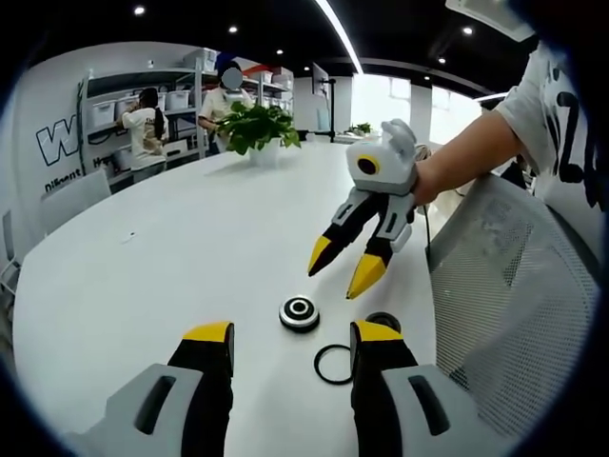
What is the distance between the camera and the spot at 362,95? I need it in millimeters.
4314 mm
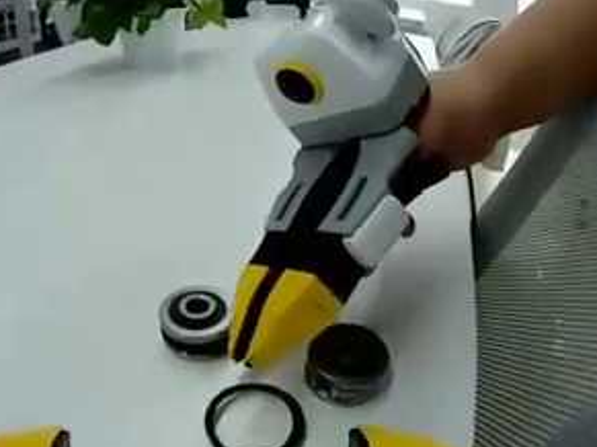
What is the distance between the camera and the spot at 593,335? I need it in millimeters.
208 mm
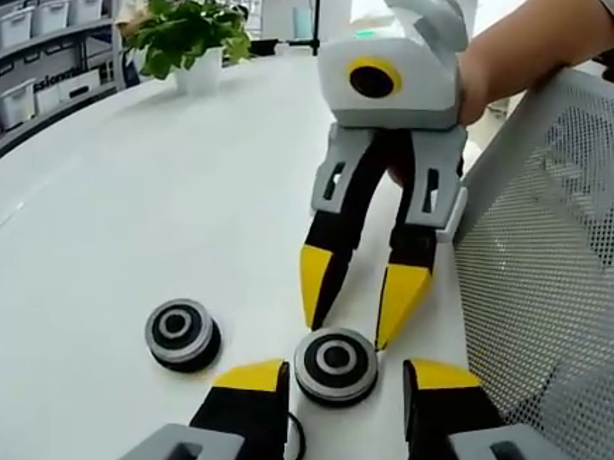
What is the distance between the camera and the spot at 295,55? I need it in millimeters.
1637 mm
